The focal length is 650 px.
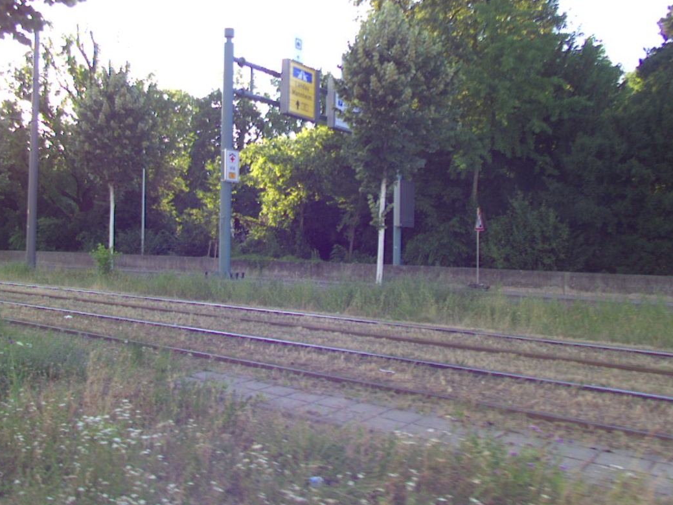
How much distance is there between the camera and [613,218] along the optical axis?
2460 cm

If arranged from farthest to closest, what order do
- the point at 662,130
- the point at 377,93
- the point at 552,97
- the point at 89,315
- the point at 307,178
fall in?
the point at 307,178 > the point at 552,97 > the point at 662,130 > the point at 377,93 > the point at 89,315

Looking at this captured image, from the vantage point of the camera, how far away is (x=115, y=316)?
36.4ft

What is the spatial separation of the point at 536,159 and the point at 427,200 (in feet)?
15.2

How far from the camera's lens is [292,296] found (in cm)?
1385

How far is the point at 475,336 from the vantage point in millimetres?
10447

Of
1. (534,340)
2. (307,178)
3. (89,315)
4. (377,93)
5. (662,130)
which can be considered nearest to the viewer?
(534,340)

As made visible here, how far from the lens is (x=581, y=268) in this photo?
83.0ft

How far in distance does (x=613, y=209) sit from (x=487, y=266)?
4.87 metres

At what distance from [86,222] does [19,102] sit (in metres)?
12.2

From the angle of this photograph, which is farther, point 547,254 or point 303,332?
point 547,254

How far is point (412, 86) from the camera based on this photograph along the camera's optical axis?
1477cm

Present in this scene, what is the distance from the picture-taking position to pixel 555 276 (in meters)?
24.1

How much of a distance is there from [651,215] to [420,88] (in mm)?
13213

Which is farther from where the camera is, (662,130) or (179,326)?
(662,130)

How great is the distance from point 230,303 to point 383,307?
3.88 m

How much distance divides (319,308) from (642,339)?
5810 mm

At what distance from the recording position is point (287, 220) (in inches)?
1272

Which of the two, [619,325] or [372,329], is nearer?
[372,329]

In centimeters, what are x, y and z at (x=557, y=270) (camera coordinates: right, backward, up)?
(796, -2522, -61)

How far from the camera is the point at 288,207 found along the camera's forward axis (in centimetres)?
3271

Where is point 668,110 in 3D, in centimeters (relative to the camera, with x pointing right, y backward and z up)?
(1119, -2386, 476)

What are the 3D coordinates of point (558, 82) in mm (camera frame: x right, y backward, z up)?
(8406, -26212, 6419)
